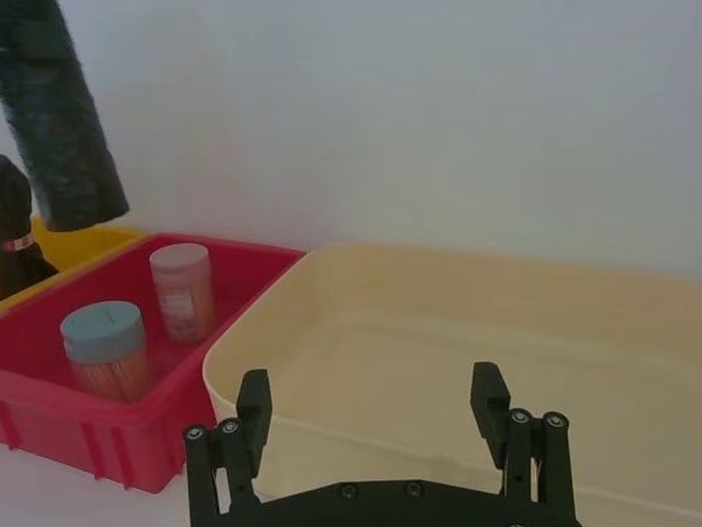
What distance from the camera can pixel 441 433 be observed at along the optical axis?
343 mm

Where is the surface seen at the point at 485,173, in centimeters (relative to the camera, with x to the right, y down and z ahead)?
(11.4, -7.6, 41.2)

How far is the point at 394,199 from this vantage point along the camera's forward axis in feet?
1.47

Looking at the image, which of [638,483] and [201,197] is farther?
[201,197]

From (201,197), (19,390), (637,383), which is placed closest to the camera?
(19,390)

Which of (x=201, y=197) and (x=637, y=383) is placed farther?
(x=201, y=197)

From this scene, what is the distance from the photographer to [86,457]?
29.8cm

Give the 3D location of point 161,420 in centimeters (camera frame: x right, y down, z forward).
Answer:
(-11.0, 9.1, 27.6)

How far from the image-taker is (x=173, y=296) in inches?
16.21

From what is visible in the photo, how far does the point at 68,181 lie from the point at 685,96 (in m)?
0.41

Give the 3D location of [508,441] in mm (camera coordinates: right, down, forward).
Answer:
(47, 53, 142)

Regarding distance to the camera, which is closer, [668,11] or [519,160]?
[668,11]

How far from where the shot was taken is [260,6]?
406 millimetres

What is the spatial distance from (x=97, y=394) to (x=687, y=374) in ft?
1.46

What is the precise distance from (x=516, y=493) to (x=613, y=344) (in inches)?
13.58

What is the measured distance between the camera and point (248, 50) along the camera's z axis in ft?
1.40

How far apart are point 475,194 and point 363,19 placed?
0.560 ft

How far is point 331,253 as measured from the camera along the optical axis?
45.7cm

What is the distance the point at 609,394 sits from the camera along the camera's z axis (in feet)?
1.22

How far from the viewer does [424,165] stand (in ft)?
1.39

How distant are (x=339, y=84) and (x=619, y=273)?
0.29 m

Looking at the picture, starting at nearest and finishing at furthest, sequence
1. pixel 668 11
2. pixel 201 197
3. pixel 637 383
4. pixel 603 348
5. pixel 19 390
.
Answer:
pixel 19 390 → pixel 668 11 → pixel 637 383 → pixel 603 348 → pixel 201 197

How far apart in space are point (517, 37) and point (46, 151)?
12.86 inches
